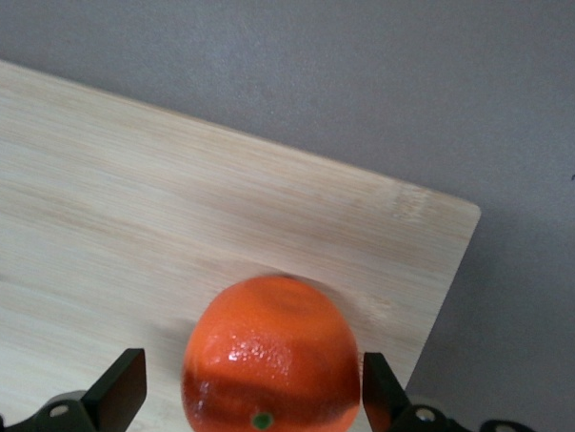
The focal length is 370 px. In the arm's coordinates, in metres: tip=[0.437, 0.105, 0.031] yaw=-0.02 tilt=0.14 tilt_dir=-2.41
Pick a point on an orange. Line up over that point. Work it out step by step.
Orange: pixel (271, 371)
Spot straight below the gripper: (254, 372)
Error right in the picture ≈ 0.012 m
Error up in the picture ≈ 0.017 m
Picture right, in the arm's axes = (cos(yaw), sin(yaw)) = (cos(-0.02), sin(-0.02)) = (1.000, -0.020)
Picture up, in the arm's axes = (-sin(yaw), cos(yaw)) = (0.020, 1.000)
Move = error right · picture right + error up · picture up = 0.012 · (1.000, -0.020) + 0.017 · (0.020, 1.000) = (0.012, 0.017) m
New position = tip + move = (0.437, 0.105) + (0.012, 0.017) = (0.449, 0.122) m
Length of the move = √(0.012² + 0.017²) = 0.021 m
Lined up to begin with (within 0.02 m)? 0.021 ≥ 0.02, so no
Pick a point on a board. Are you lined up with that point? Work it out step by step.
Board: pixel (119, 210)
Spot straight below the gripper: (254, 372)
Error right in the picture ≈ -0.068 m
Error up in the picture ≈ 0.070 m
Picture right, in the arm's axes = (cos(yaw), sin(yaw)) = (cos(-0.02), sin(-0.02)) = (1.000, -0.020)
Picture up, in the arm's axes = (-sin(yaw), cos(yaw)) = (0.020, 1.000)
Move = error right · picture right + error up · picture up = -0.068 · (1.000, -0.020) + 0.070 · (0.020, 1.000) = (-0.067, 0.071) m
New position = tip + move = (0.437, 0.105) + (-0.067, 0.071) = (0.370, 0.176) m
Length of the move = √((-0.067)² + 0.071²) = 0.098 m
Lined up (within 0.02 m)? 0.098 ≥ 0.02, so no
